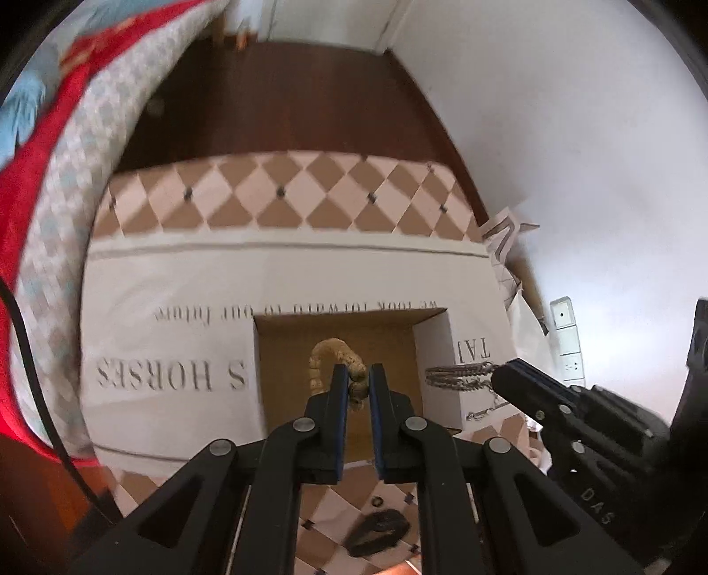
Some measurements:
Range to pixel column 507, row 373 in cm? 12.8
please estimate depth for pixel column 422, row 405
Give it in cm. 28.4
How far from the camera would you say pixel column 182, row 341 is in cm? 23.0
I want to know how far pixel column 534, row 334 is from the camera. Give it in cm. 70.9
